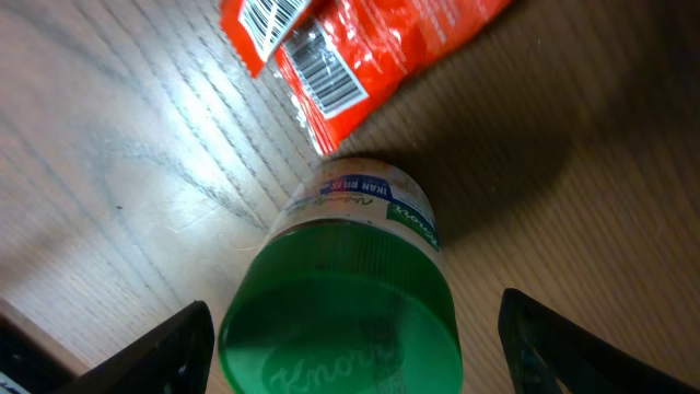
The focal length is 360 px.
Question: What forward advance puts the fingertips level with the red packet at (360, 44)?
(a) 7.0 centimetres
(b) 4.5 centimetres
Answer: (b) 4.5 centimetres

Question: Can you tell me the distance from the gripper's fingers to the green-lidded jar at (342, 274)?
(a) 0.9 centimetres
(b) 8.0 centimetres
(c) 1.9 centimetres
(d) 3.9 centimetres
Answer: (c) 1.9 centimetres

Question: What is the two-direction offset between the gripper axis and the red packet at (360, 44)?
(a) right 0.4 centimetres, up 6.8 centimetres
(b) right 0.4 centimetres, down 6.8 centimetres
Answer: (a) right 0.4 centimetres, up 6.8 centimetres

